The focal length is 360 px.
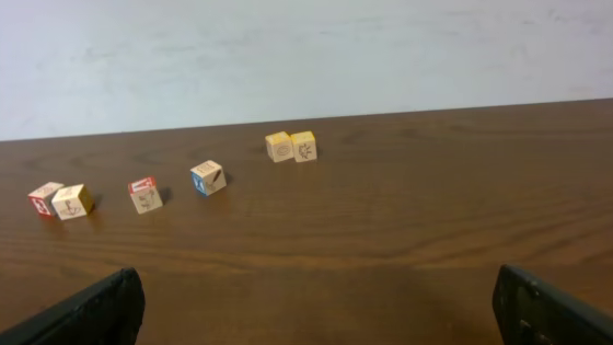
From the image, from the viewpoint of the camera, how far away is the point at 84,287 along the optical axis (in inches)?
13.23

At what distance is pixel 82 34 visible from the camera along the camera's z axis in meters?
0.572

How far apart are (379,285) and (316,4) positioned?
1.337ft

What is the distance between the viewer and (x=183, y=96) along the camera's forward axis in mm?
610

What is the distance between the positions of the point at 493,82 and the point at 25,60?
2.553 ft

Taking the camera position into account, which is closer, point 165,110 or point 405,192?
point 405,192

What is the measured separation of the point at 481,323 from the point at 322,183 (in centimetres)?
23.2

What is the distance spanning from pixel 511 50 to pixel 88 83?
696 mm

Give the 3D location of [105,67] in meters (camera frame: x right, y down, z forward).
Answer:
(-0.338, -0.177, 0.596)

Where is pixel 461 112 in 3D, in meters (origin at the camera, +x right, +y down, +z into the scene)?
(0.251, -0.097, 0.569)

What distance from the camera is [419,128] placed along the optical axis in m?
0.536

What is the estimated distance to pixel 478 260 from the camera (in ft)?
1.012

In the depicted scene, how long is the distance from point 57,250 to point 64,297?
0.083 m

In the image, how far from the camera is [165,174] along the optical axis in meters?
0.504

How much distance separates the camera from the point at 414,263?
1.032 ft

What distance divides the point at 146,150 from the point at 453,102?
0.508 meters

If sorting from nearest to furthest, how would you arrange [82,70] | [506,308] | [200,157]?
[506,308] < [200,157] < [82,70]

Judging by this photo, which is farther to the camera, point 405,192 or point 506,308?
point 405,192

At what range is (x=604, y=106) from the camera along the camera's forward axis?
53.1 centimetres

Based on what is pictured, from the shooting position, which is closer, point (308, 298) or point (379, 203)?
point (308, 298)

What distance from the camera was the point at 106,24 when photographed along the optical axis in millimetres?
560

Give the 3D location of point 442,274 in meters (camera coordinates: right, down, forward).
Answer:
(0.116, 0.086, 0.300)

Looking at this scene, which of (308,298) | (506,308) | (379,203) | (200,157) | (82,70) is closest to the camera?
(506,308)
